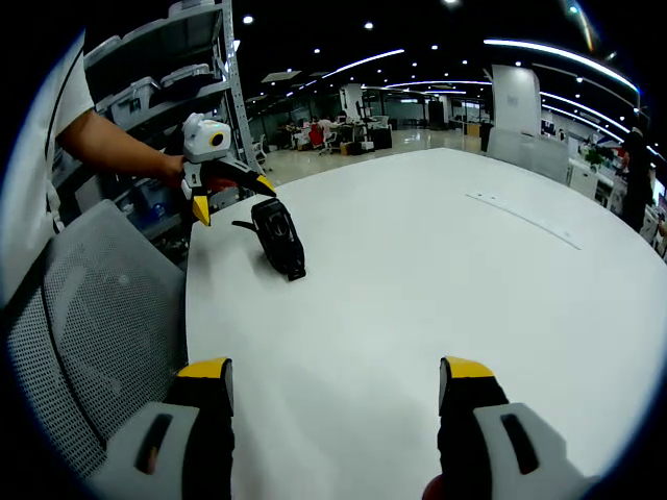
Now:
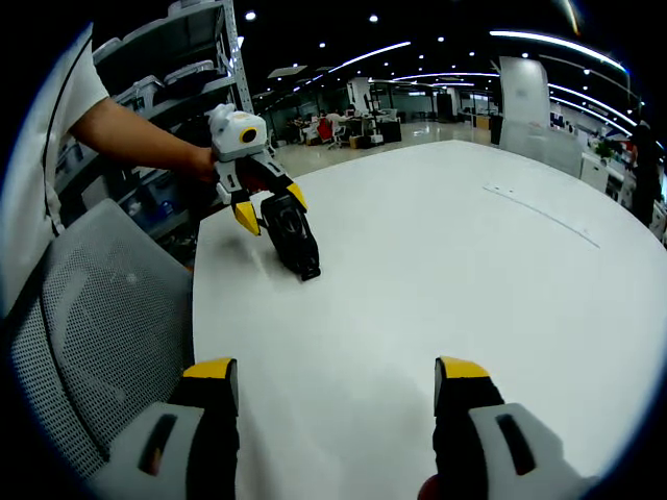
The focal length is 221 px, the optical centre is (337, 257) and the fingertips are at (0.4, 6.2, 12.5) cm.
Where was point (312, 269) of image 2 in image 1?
[298, 270]
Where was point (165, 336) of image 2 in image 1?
[160, 333]
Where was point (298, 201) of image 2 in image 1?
[284, 206]
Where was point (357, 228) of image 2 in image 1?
[343, 232]
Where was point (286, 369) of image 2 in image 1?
[276, 366]
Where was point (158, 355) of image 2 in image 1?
[154, 352]
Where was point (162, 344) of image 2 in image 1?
[157, 340]
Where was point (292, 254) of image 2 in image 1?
[280, 256]
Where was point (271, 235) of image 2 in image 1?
[261, 239]
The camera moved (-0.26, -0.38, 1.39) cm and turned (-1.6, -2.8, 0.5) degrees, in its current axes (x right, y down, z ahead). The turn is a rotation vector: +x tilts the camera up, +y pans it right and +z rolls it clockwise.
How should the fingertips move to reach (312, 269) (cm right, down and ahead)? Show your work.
In image 1: (298, 270)
Lens distortion: small
Corrected for the turn = (298, 270) rotated by (1.6, 2.8, -0.5) degrees = (309, 264)
Disparity in y = 264 - 269 = -5 px, too small to triangulate
Depth by eye ~ 25.6 cm
Right of the camera = (x - centre x) * depth / focal length = (312 - 337) * 25.6 / 221 = -2.9 cm
Down from the camera = (y - centre y) * depth / focal length = (269 - 257) * 25.6 / 221 = 1.4 cm
Offset = (right, down, depth) - fingertips = (-2.9, 1.4, 25.6) - (0.4, 6.2, 12.5) = (-3.3, -4.8, 13.1) cm
Between the fingers? no
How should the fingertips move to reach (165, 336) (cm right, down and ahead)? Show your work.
In image 1: (160, 333)
Lens distortion: too large to triangulate
Depth by eye ~ 19.1 cm
Right of the camera ~ -20.5 cm
Down from the camera ~ 9.4 cm
Offset = (right, down, depth) - fingertips = (-20.5, 9.4, 19.1) - (0.4, 6.2, 12.5) = (-20.9, 3.2, 6.6) cm
Between the fingers? no
